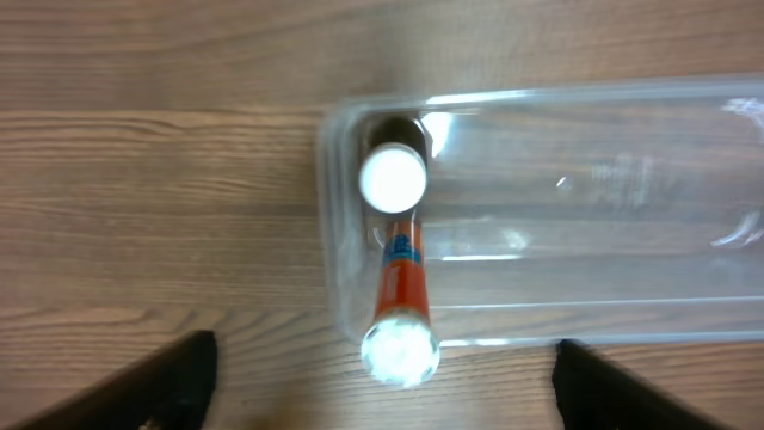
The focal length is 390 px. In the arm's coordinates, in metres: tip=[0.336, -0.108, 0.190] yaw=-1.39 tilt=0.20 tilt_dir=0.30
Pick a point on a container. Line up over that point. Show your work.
Container: pixel (590, 208)
Where the gripper would land: (390, 192)
Gap right in the image ≈ 0.148 m
Gap up in the image ≈ -0.009 m
Image right, in the arm's axes = (cos(yaw), sin(yaw)) = (cos(-1.39), sin(-1.39)) = (0.180, -0.984)
Image up, in the arm's axes = (-sin(yaw), cos(yaw)) = (0.984, 0.180)
Move = gap right · image right + gap up · image up = 0.148 · (0.180, -0.984) + (-0.009) · (0.984, 0.180) = (0.018, -0.147) m
Goal = tip + move = (0.336, -0.108) + (0.018, -0.147) = (0.354, -0.255) m
Length of the move = √(0.018² + (-0.147)²) = 0.148 m
Lined up before the move (within 0.02 m)? 0.148 ≥ 0.02, so no
